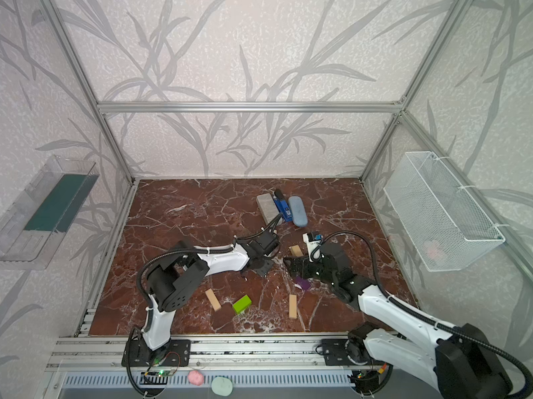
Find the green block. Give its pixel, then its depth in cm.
(240, 305), 82.9 cm
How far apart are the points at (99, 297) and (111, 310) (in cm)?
7.3
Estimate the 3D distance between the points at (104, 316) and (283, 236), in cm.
71.7
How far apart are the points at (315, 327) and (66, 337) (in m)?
0.826
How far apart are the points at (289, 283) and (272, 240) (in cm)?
25.2
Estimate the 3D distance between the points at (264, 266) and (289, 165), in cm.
58.6
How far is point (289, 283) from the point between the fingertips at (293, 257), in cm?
10.7
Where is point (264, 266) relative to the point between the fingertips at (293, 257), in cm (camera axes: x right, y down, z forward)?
-10.9, 2.3, -2.3
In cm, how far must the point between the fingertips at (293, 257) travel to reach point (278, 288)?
12.8
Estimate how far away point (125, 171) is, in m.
1.226
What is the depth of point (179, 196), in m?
1.171
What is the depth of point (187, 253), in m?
0.551
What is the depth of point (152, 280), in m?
0.513
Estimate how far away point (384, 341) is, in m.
0.596
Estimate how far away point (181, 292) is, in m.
0.490
